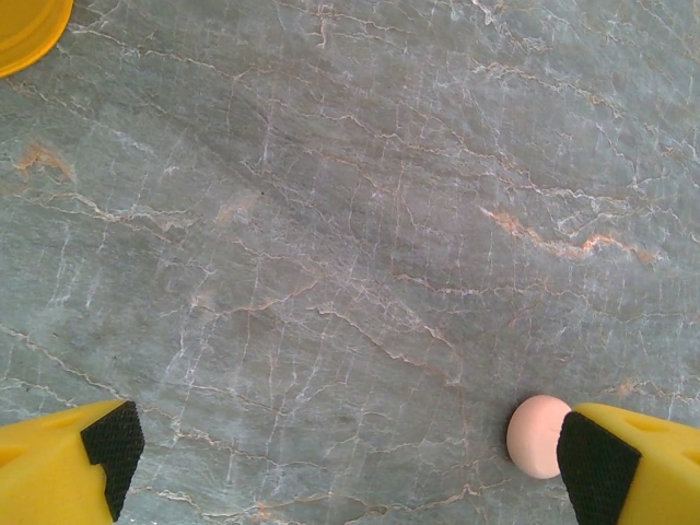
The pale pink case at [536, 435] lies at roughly twenty-five centimetres from the camera.
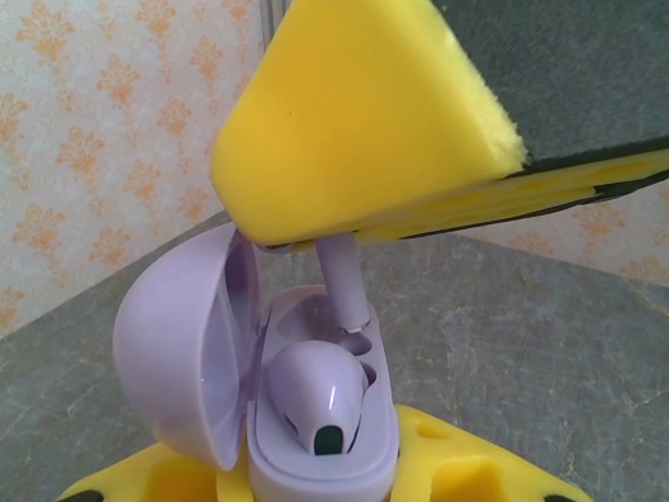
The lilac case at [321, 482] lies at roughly six centimetres from the camera.
